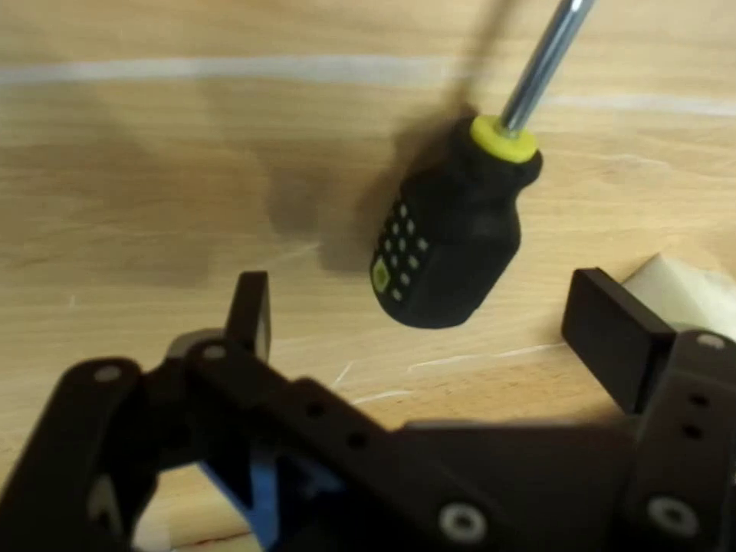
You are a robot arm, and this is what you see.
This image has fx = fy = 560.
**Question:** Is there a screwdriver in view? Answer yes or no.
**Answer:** yes

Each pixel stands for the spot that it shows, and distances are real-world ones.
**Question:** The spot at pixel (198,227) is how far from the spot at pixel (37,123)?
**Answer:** around 5.0 centimetres

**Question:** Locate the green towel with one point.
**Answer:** not found

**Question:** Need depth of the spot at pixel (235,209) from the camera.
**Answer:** around 16.2 centimetres

